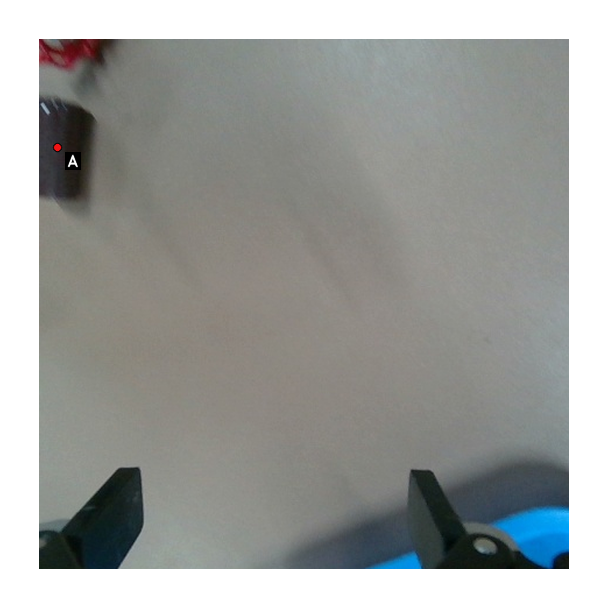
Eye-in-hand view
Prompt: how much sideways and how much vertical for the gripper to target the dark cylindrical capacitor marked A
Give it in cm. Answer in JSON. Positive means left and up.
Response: {"left_cm": 14.8, "up_cm": 16.4}

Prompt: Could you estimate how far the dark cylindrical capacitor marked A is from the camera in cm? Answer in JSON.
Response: {"result_cm": 28.8}

